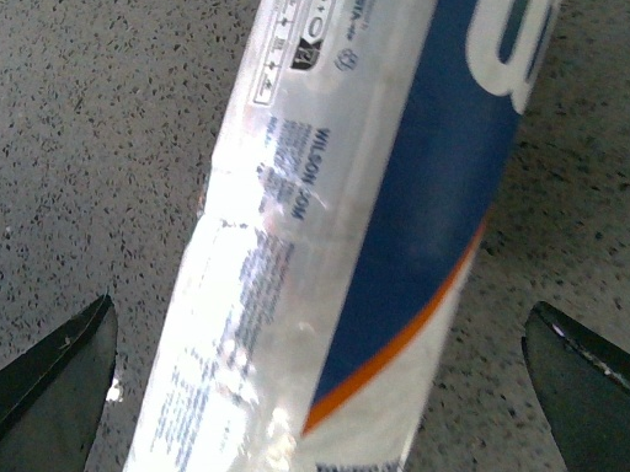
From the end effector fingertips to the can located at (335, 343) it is 0.3 in.
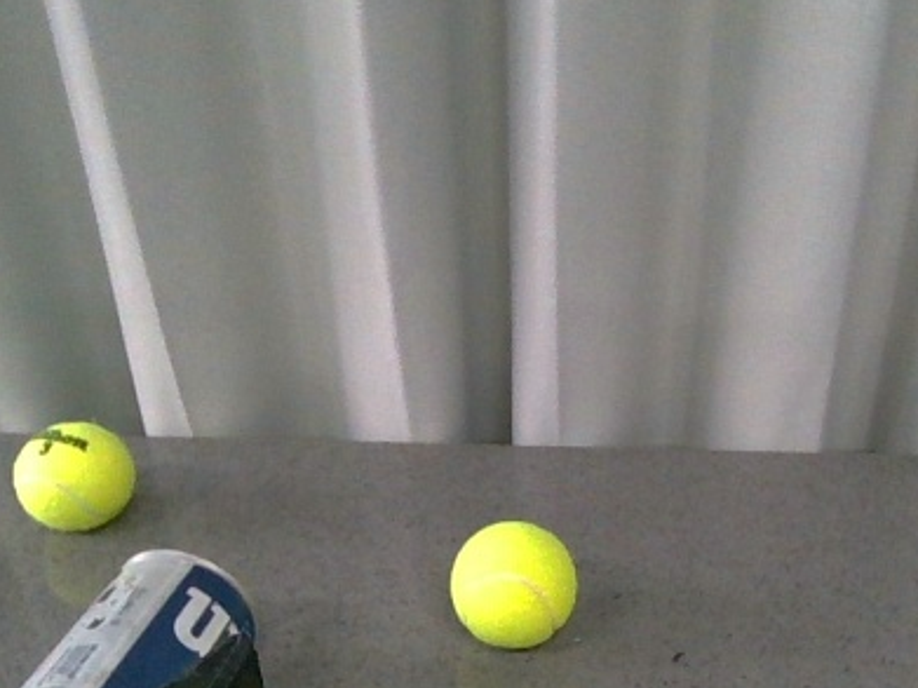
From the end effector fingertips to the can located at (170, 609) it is 14.5 in.
